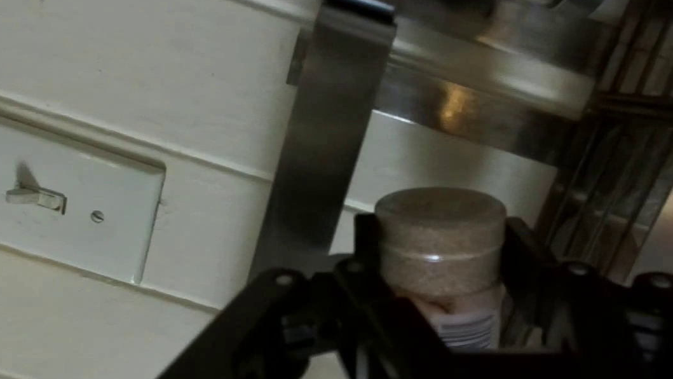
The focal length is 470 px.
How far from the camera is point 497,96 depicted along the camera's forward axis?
22.8cm

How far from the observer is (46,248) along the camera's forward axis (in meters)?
0.260

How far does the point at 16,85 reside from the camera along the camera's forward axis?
242 mm

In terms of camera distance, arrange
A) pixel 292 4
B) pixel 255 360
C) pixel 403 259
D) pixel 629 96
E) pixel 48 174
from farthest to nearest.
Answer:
pixel 48 174 > pixel 292 4 > pixel 629 96 > pixel 403 259 > pixel 255 360

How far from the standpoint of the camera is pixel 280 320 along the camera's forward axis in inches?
4.18

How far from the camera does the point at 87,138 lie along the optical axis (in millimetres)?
246

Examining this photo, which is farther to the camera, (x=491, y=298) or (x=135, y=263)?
(x=135, y=263)

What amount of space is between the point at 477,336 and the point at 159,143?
181 millimetres

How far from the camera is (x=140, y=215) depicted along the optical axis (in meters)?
0.252

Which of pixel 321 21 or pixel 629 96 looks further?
pixel 629 96

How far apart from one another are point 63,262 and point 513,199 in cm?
24.5

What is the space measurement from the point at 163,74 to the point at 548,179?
20.1 cm

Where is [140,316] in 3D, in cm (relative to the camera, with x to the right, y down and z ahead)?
(-11.1, 7.2, 26.8)

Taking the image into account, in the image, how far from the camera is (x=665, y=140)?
0.167 meters

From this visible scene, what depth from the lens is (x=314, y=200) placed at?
169 mm

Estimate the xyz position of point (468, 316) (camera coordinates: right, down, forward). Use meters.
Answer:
(0.042, 0.041, 0.147)

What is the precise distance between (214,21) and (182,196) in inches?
3.56

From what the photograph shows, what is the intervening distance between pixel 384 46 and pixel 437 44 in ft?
0.262

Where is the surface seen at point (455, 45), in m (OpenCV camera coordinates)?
(0.057, -0.069, 0.222)

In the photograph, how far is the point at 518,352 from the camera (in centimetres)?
9.5

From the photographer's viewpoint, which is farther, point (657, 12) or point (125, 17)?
point (125, 17)

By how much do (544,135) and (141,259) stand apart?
0.223 m

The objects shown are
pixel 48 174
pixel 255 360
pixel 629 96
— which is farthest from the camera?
pixel 48 174
